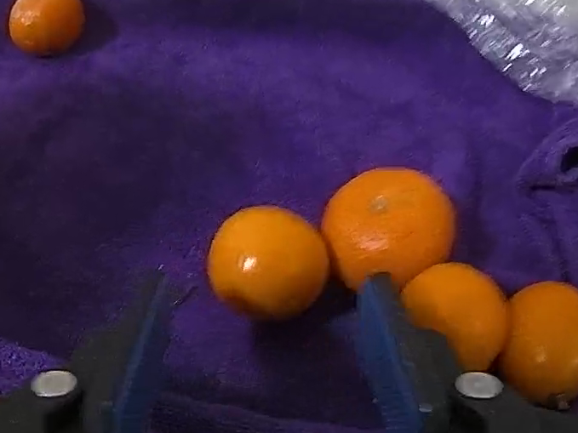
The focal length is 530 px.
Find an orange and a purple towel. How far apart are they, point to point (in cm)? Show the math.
Orange: at (269, 260), depth ~ 13.9 cm
Purple towel: at (171, 118), depth ~ 22.1 cm
Difference across the image ~ 6.0 cm
Depth difference = 22.1 - 13.9 = 8.2 cm
Straight-line distance = sqrt(difference across the image**2 + depth difference**2) = sqrt(6.0**2 + 8.2**2) = 10.2 cm
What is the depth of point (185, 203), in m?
0.187
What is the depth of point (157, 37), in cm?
26.8
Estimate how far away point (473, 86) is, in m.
0.219
